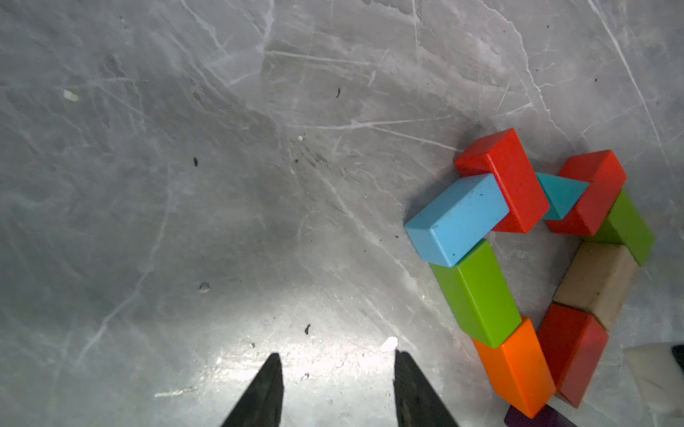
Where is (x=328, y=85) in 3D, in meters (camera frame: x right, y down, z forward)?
(-0.008, -0.073, 0.161)

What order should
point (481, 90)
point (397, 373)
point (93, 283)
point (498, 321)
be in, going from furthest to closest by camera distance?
point (481, 90) → point (498, 321) → point (93, 283) → point (397, 373)

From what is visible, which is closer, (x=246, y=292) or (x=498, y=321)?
(x=246, y=292)

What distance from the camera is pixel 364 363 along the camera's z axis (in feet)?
0.552

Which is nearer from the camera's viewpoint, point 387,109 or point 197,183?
point 197,183

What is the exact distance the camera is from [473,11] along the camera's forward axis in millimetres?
195

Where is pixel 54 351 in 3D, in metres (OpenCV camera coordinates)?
(-0.131, 0.059, 0.122)

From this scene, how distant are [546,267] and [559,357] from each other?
0.065 meters

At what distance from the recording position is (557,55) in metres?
0.222

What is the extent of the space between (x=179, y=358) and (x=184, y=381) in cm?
1.2

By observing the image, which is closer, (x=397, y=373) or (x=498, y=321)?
(x=397, y=373)

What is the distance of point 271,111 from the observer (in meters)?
0.151

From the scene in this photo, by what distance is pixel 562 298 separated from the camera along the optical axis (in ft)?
0.710

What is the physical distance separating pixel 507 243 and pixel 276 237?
177 millimetres

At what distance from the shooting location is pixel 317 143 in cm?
15.9

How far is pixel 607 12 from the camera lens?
0.243 m

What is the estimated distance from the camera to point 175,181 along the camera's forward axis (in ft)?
0.450

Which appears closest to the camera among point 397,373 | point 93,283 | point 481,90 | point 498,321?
point 397,373

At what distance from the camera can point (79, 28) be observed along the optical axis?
0.412 feet

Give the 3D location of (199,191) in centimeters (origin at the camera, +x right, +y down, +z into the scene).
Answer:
(-7.5, -1.1, 14.0)

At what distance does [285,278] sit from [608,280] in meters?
0.245

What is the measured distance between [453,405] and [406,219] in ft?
0.438

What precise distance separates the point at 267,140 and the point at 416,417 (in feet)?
0.445
